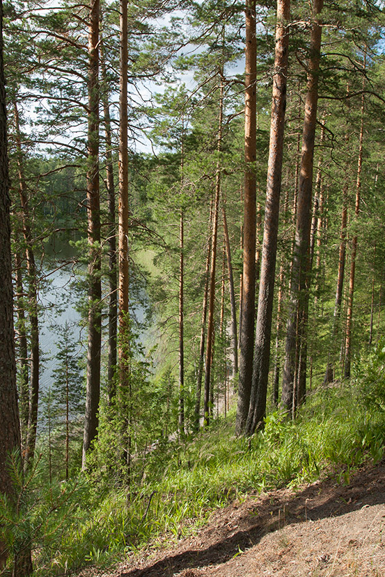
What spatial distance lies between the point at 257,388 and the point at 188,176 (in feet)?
13.5

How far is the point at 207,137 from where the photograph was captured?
28.5 ft

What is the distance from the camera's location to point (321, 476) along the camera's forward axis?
409 cm

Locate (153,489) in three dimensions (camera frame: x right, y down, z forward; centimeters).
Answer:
(-45, 230, 491)

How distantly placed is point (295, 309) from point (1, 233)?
6.22 meters

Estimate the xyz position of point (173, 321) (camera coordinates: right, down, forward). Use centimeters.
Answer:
(-102, 169, 2189)

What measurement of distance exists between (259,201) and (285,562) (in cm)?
1708

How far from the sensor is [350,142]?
1546 cm

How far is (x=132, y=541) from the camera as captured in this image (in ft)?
13.6

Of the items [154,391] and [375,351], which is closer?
[375,351]

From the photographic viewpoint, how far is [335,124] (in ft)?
54.0

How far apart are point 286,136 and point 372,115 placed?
2.15 meters

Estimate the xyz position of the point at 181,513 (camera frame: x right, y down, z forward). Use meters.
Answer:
(-0.11, 2.24, 4.30)

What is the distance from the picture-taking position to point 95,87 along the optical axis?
297 inches

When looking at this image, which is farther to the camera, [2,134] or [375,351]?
[375,351]

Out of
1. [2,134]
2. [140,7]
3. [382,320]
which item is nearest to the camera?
[2,134]

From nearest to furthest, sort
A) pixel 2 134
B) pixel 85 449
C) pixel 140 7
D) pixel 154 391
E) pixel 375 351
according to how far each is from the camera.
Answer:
pixel 2 134
pixel 375 351
pixel 154 391
pixel 140 7
pixel 85 449

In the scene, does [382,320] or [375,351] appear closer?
[375,351]

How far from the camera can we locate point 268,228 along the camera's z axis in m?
7.00

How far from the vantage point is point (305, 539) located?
10.1ft

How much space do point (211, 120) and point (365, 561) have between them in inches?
529

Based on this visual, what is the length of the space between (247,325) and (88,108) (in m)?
5.78

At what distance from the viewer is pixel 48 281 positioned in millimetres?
8705
